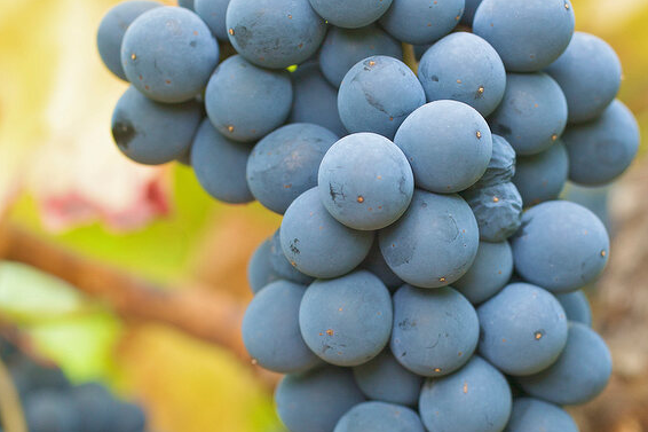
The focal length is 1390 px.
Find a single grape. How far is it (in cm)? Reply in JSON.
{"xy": [526, 23], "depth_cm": 21.8}
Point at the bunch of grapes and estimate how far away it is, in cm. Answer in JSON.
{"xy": [394, 237], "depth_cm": 21.5}
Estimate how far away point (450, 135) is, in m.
0.207
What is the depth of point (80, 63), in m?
0.319
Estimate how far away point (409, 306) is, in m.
0.221
